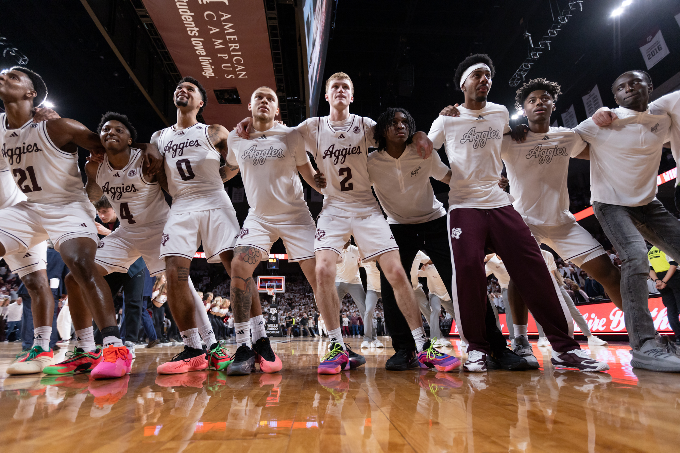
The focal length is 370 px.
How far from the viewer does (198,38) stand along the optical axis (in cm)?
573

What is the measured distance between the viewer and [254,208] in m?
3.03

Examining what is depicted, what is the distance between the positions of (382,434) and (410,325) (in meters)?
1.76

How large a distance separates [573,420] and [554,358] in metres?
1.64

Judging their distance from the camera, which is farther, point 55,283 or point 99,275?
point 55,283

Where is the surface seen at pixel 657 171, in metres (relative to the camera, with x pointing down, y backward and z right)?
(-0.40, -2.68, 2.28)

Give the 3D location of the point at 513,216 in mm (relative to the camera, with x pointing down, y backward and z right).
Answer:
(-68, -2668, 1235)

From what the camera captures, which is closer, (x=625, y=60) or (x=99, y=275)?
(x=99, y=275)

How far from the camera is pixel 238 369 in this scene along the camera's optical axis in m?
2.53

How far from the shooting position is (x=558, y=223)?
114 inches

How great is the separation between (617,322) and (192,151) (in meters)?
6.83

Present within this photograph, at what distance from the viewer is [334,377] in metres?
2.35

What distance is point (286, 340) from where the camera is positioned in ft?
44.2

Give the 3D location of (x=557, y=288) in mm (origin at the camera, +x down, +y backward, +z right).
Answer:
(464, -2824, 1640)

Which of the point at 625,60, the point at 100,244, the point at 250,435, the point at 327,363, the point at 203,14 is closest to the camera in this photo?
the point at 250,435

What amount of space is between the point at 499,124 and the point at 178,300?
276 centimetres

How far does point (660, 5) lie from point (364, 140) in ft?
39.1

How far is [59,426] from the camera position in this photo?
113cm

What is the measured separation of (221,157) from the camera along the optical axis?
3.39 meters

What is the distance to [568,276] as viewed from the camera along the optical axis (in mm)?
12344

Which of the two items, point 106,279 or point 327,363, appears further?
point 106,279

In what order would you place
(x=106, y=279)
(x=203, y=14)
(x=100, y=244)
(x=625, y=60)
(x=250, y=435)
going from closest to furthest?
(x=250, y=435)
(x=100, y=244)
(x=106, y=279)
(x=203, y=14)
(x=625, y=60)

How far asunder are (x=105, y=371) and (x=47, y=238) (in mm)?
1456
